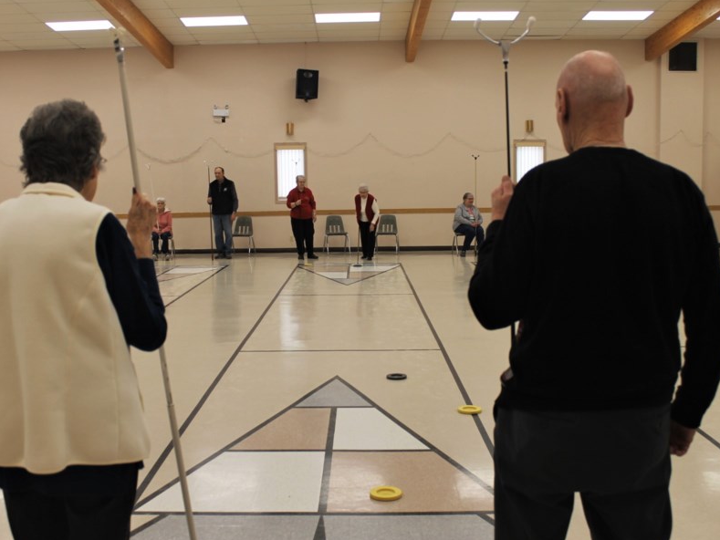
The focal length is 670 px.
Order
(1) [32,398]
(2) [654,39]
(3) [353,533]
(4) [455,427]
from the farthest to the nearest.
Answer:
(2) [654,39], (4) [455,427], (3) [353,533], (1) [32,398]

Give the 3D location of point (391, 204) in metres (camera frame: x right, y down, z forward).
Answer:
(0.60, -1.23, 12.77)

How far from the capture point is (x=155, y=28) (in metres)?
11.5

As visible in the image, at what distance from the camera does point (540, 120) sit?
12663 mm

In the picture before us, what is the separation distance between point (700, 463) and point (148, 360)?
3.46 metres

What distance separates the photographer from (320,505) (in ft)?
8.27

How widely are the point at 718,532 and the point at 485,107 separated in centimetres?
1114

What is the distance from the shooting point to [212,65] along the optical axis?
12.6m

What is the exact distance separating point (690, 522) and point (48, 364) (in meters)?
2.22

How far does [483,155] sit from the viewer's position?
12.7 m

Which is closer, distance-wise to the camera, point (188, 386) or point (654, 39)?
point (188, 386)

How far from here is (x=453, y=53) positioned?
12654 mm

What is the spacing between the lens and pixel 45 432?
1213 mm

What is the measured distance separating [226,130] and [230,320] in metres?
7.27

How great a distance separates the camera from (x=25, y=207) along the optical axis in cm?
123

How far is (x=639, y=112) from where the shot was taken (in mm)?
12647

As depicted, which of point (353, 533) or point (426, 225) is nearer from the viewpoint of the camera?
point (353, 533)

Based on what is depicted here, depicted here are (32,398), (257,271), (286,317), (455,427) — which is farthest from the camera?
(257,271)

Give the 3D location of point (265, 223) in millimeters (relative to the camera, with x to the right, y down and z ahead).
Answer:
(-1820, -882, 12858)

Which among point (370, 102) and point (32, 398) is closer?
point (32, 398)

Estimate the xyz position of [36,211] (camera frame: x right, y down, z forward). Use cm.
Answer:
(-60, -11, 122)

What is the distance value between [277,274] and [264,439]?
6394 millimetres

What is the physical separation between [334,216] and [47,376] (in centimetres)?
1149
